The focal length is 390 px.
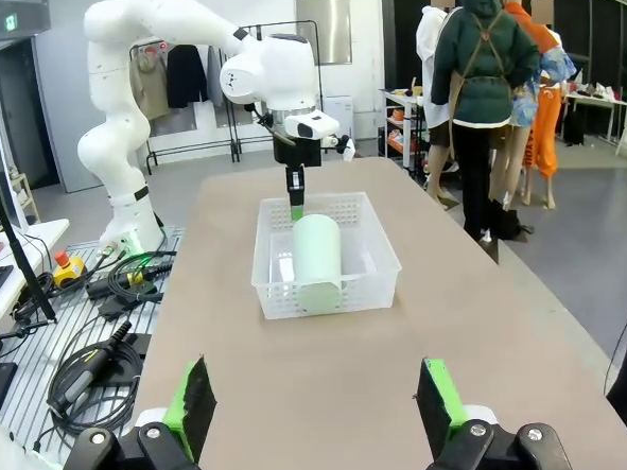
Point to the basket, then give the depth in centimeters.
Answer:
[326,297], 54.7 centimeters

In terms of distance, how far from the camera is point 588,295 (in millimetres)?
1726

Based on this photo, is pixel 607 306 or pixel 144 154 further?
pixel 144 154

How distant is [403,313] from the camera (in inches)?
21.77

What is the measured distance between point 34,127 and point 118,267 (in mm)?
4604

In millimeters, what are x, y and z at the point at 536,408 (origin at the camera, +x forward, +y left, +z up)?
(373, -267, -205)

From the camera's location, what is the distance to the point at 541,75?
1.910 m

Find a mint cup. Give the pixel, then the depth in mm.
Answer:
(317,261), 570 mm

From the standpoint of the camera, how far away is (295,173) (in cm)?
67.4

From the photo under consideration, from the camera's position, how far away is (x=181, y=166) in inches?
154.77

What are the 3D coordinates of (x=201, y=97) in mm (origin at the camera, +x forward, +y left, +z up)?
(3649, 1142, 1412)

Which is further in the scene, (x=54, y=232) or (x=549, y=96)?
(x=549, y=96)

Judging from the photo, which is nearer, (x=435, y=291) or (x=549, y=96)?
(x=435, y=291)

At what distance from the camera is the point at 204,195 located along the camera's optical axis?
3.320 feet

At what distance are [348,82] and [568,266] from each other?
296.5 centimetres

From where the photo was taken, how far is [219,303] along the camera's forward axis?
60.3 cm

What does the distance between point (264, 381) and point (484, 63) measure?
1.898 metres

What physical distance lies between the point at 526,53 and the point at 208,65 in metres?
2.994

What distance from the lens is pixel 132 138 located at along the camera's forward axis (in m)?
0.895
